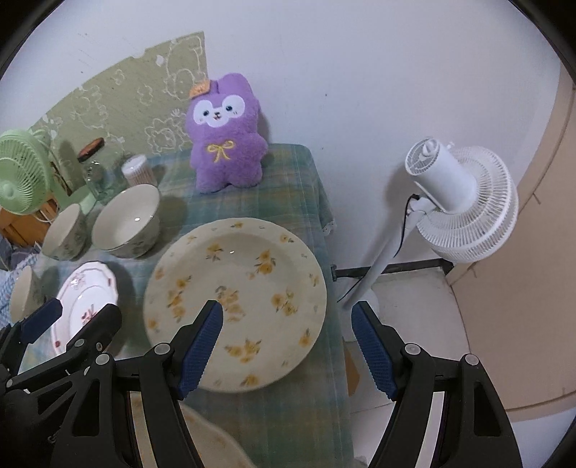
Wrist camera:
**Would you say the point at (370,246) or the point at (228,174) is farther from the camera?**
The point at (370,246).

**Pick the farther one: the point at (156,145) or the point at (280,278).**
The point at (156,145).

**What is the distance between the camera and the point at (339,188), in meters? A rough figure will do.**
0.59m.

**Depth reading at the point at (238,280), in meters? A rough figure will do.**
0.27m.

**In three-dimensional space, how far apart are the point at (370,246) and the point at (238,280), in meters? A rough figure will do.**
0.70m.

